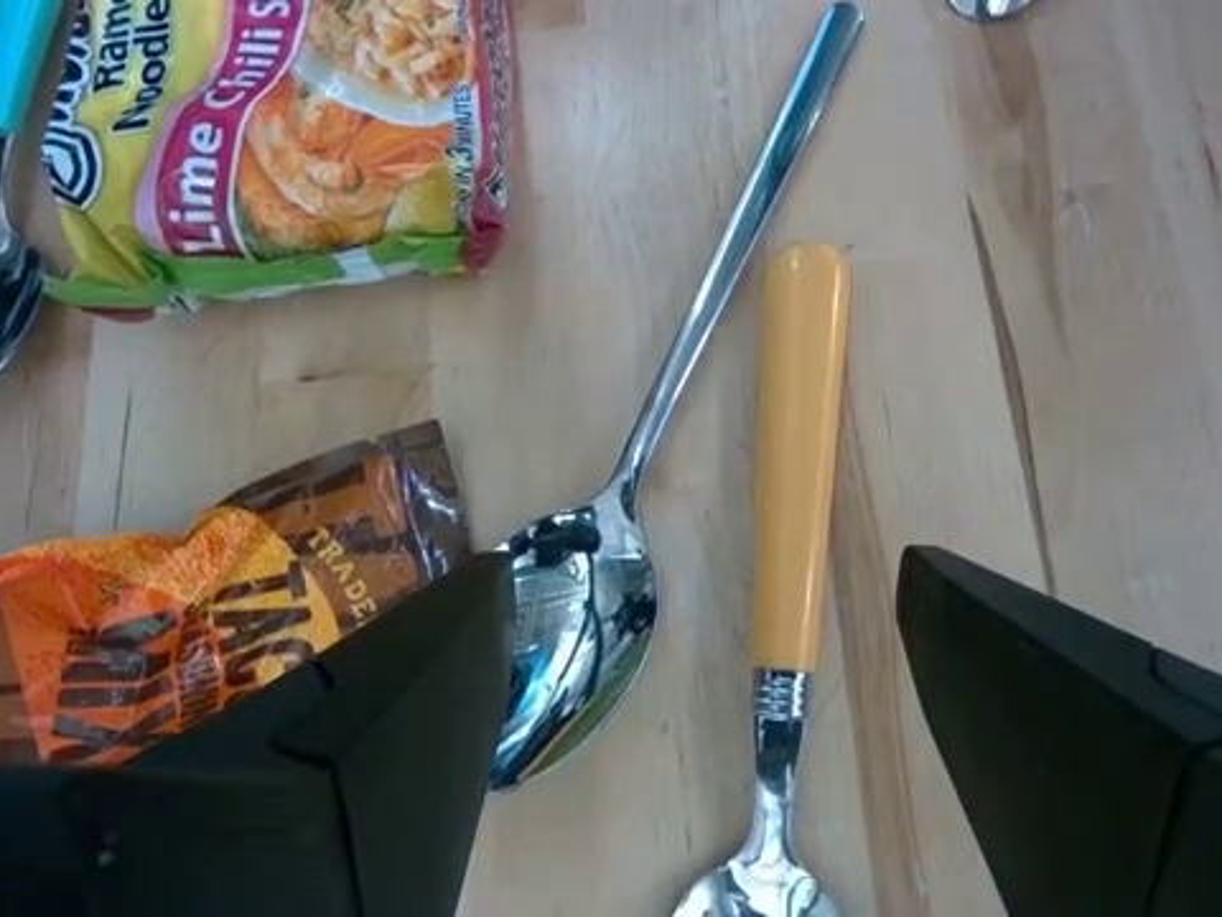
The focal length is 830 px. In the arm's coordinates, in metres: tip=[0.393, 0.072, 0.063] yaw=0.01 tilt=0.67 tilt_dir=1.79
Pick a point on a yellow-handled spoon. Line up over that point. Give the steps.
Yellow-handled spoon: pixel (785, 548)
Spot straight below the gripper: (751, 636)
Gap right in the image ≈ 0.007 m
Gap up in the image ≈ 0.018 m
Image right, in the arm's axes = (cos(yaw), sin(yaw)) = (cos(0.01), sin(0.01)) = (1.000, 0.010)
Image up, in the arm's axes = (-sin(yaw), cos(yaw)) = (-0.010, 1.000)
Move = gap right × image right + gap up × image up = 0.007 × (1.000, 0.010) + 0.018 × (-0.010, 1.000) = (0.007, 0.018) m
Target = tip + move = (0.393, 0.072) + (0.007, 0.018) = (0.400, 0.090) m
Distance to move = √(0.007² + 0.018²) = 0.019 m
Lined up to begin with (within 0.02 m)? 0.019 < 0.02, so yes
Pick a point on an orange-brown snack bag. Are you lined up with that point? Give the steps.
Orange-brown snack bag: pixel (118, 632)
Spot straight below the gripper: (751, 636)
Gap right in the image ≈ -0.135 m
Gap up in the image ≈ 0.001 m
Image right, in the arm's axes = (cos(yaw), sin(yaw)) = (cos(0.01), sin(0.01)) = (1.000, 0.010)
Image up, in the arm's axes = (-sin(yaw), cos(yaw)) = (-0.010, 1.000)
Move = gap right × image right + gap up × image up = -0.135 × (1.000, 0.010) + 0.001 × (-0.010, 1.000) = (-0.135, 0.000) m
Target = tip + move = (0.393, 0.072) + (-0.135, 0.000) = (0.258, 0.072) m
Distance to move = √((-0.135)² + 0.000²) = 0.135 m
Lined up (within 0.02 m)? 0.135 ≥ 0.02, so no
